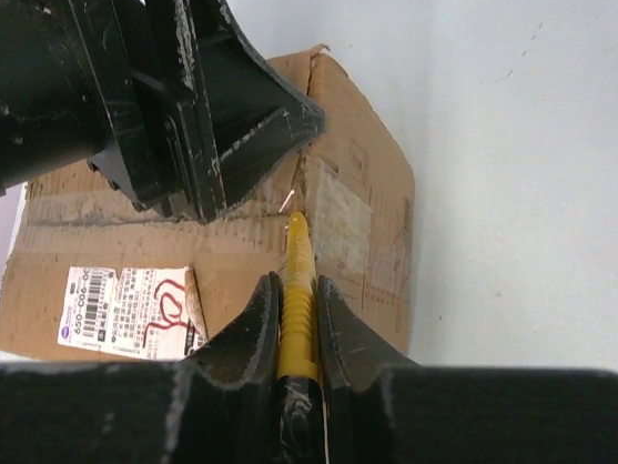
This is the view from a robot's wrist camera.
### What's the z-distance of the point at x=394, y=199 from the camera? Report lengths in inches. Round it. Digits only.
13

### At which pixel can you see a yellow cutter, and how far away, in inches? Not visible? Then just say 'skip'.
x=297, y=241, 6 inches

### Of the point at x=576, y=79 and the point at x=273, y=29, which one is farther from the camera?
point at x=273, y=29

